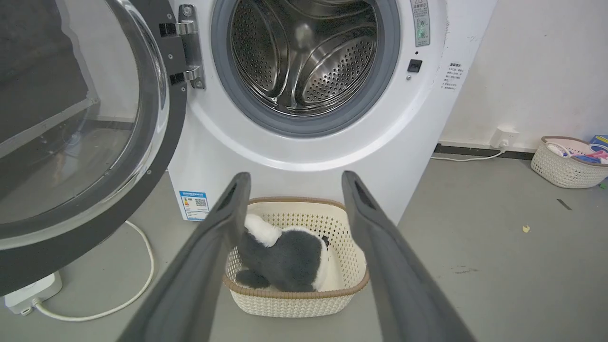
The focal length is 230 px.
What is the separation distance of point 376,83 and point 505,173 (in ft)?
3.29

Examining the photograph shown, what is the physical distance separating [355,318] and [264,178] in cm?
38.3

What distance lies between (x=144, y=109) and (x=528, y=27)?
125.8 cm

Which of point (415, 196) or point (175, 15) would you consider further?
point (415, 196)

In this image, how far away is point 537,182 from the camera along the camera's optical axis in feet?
3.27

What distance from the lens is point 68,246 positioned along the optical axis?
0.29m

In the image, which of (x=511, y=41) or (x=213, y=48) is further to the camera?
(x=511, y=41)

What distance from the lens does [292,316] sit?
18.98 inches

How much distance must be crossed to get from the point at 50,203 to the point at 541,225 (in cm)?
130.0

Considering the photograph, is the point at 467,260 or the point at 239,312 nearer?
the point at 239,312

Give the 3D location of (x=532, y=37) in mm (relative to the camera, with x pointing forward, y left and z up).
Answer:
(826, -869, 544)

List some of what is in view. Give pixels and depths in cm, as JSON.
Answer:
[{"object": "door", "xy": [94, 118], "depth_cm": 30.6}]

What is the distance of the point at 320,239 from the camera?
533 millimetres

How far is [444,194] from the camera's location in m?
0.89

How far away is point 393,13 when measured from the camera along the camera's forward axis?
1.230ft

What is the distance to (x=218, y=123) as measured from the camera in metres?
0.49

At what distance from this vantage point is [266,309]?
451mm

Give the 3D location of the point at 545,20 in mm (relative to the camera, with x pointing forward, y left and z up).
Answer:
(787, -890, 591)
